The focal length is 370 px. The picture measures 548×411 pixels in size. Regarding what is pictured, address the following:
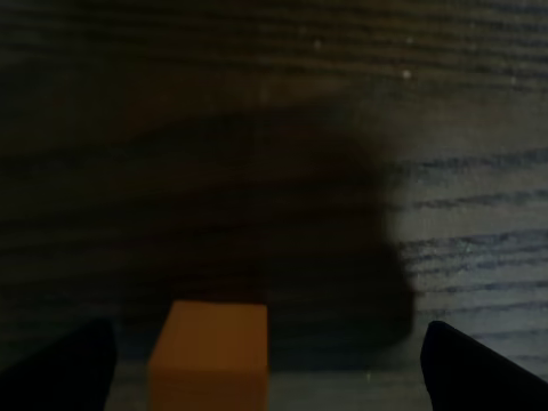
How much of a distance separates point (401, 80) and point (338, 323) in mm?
65

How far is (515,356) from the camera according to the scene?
10.8cm

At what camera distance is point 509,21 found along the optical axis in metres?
0.083

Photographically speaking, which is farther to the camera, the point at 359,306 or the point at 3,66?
the point at 359,306

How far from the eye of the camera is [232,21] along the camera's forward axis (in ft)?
0.267

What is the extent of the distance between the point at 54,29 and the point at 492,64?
99mm

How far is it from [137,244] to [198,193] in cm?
2.1

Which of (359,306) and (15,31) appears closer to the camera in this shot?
(15,31)

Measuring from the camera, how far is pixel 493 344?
10.7 cm

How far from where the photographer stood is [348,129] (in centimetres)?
8.9

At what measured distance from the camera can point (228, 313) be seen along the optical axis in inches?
3.84

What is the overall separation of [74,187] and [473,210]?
100mm

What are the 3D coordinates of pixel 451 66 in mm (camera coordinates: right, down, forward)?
(41, -32, 85)

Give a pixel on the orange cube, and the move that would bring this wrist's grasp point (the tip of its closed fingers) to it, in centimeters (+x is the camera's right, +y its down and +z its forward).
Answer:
(210, 354), offset (-1.2, -0.2, -1.2)

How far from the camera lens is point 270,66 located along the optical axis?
8.4 centimetres

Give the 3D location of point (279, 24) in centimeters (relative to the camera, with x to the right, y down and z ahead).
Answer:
(0.1, -4.0, 8.2)

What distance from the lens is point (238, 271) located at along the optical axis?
9.8cm
